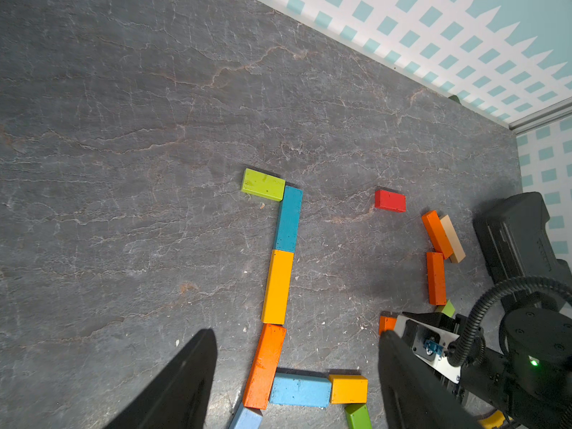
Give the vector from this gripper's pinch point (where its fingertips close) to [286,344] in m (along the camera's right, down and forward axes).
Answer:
(-0.002, 0.119, 0.238)

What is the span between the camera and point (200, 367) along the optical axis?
87 mm

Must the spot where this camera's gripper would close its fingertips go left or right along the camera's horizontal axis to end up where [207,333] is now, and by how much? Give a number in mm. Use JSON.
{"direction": "left", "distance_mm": 34}

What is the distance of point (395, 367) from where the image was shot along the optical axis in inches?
3.03

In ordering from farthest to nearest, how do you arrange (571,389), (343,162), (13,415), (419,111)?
(419,111) > (343,162) > (13,415) > (571,389)

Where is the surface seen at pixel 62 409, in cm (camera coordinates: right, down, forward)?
(-21.8, 17.8, 24.8)

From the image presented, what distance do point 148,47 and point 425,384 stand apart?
16.92 inches

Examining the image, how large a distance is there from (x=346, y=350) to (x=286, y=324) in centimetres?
10.7

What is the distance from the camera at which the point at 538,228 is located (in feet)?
1.664

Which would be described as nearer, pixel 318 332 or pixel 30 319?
pixel 30 319

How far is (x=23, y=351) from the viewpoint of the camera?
0.244 meters

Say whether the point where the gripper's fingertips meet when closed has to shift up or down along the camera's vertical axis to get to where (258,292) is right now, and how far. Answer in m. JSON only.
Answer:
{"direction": "down", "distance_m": 0.051}

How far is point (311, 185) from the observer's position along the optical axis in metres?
0.387

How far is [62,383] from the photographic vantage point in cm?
25.0

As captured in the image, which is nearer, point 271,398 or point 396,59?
point 271,398

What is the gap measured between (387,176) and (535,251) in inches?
14.47

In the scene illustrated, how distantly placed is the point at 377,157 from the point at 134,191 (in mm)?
397

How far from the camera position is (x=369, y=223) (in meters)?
0.418

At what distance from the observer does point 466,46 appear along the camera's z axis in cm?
48.2

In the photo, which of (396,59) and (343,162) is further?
(396,59)

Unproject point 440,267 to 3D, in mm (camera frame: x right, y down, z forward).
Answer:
(293, 95, 445)

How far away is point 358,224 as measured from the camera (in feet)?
1.340

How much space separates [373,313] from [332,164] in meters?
0.241

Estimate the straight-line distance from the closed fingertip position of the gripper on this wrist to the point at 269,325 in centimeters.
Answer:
23.8

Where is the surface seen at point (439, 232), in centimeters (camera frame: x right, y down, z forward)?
(30.1, 3.4, 45.9)

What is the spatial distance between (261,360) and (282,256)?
12.3cm

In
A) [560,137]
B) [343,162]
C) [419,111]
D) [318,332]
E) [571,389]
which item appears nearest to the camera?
[571,389]
